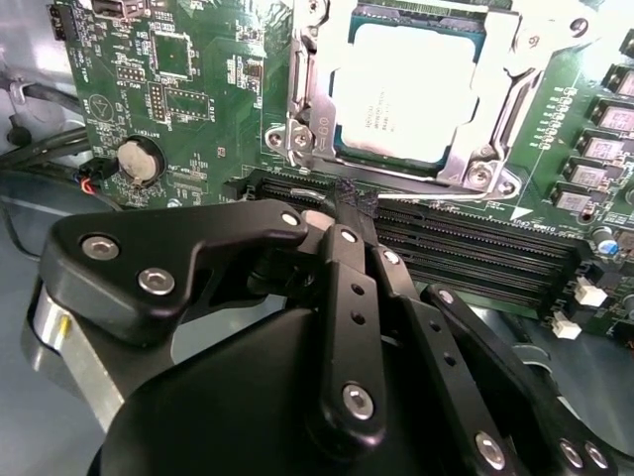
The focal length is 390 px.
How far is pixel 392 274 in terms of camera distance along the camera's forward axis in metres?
0.116

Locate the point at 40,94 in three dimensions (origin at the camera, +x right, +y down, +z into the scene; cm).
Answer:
(-14.2, -7.3, 20.0)

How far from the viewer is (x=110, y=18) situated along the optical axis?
0.153 meters

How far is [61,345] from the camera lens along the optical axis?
0.236 ft

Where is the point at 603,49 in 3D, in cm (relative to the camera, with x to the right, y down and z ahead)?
(8.8, -5.7, 11.9)

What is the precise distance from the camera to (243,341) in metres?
0.074

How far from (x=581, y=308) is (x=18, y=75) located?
0.921 ft

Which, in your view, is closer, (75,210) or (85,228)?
(85,228)

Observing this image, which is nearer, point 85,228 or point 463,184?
point 85,228

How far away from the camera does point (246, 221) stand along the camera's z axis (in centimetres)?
10.1

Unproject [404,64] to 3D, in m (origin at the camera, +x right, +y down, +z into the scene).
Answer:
(0.029, -0.056, 0.129)

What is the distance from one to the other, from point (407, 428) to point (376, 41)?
11.3 cm

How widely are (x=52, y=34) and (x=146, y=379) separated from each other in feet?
0.620

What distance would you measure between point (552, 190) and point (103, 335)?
0.502ft

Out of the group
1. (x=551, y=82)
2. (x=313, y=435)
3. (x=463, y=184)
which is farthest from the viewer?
(x=463, y=184)

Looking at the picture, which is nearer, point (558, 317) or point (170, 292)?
point (170, 292)

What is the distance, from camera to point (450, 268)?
177 mm

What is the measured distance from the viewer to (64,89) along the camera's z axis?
0.651ft

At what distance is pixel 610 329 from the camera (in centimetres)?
17.6

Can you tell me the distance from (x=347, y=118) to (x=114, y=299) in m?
0.106

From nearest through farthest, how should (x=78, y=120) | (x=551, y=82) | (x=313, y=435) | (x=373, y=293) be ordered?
(x=313, y=435) < (x=373, y=293) < (x=551, y=82) < (x=78, y=120)

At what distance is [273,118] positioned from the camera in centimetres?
16.0

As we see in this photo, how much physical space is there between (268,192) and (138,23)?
8.3cm
